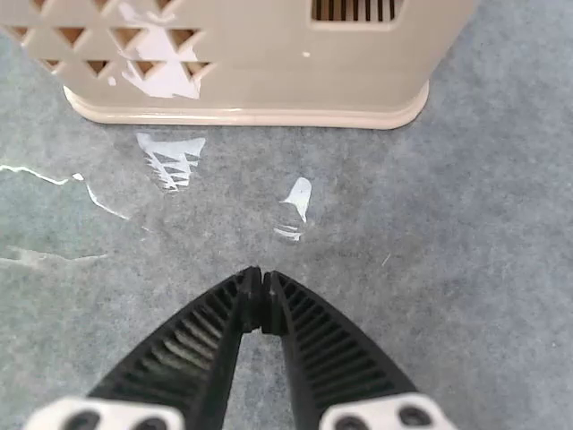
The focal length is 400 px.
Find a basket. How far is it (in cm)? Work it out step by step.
Position in the image: (269, 54)
Opposite edges: (43, 64), (437, 64)
Size in the image = 437 − 43 = 394 px
Actual size ≈ 13.0 cm
Depth = focal length × actual size ÷ size in the image = 400 × 13.0 ÷ 394 = 13.2 cm
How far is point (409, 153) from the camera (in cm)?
16.6
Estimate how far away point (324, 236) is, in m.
0.158
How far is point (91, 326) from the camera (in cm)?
15.1
